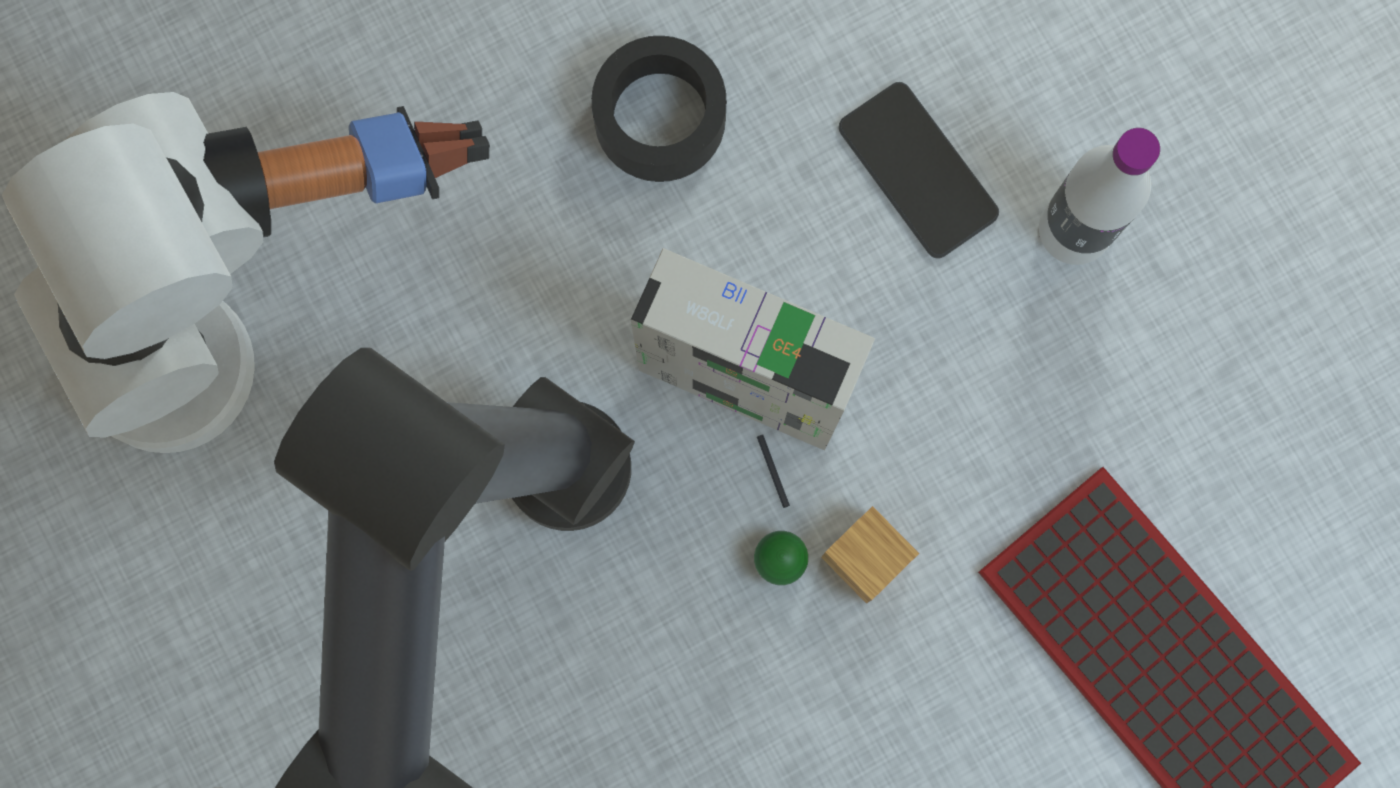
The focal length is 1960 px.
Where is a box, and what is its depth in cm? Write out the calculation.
Location: (747, 349)
Edges: (638, 303), (850, 394)
Apparent size = sqrt((850 - 638)^2 + (394 - 303)^2) = 231 px
Real size ≈ 16.1 cm
Depth = focal length * real size / apparent size = 1960 * 16.1 / 231 = 136.6 cm
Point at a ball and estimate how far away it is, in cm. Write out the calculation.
Location: (781, 558)
Edges: (754, 558), (808, 558)
Apparent size = 808 - 754 = 54 px
Real size ≈ 4.2 cm
Depth = focal length * real size / apparent size = 1960 * 4.2 / 54 = 152.4 cm
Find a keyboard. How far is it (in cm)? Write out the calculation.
Location: (1160, 650)
Edges: (1106, 722), (1231, 614)
Apparent size = sqrt((1231 - 1106)^2 + (722 - 614)^2) = 165 px
Real size ≈ 13.1 cm
Depth = focal length * real size / apparent size = 1960 * 13.1 / 165 = 155.6 cm
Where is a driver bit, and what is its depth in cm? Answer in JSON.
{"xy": [773, 471], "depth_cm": 155.7}
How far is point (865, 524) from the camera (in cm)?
150.5
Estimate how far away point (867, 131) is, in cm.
159.9
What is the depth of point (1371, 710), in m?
1.533
